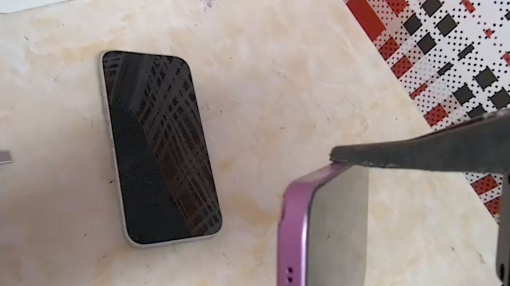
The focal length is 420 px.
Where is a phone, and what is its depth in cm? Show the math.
Location: (159, 147)
Edge pixels: (146, 53), (175, 241)
Apparent size = √((175 - 146)² + (241 - 53)²) = 190 px
Actual size ≈ 14.5 cm
Depth = focal length × actual size / apparent size = 420 × 14.5 / 190 = 32.1 cm
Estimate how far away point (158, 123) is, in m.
0.321
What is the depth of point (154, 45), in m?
0.363
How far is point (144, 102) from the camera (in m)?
0.322
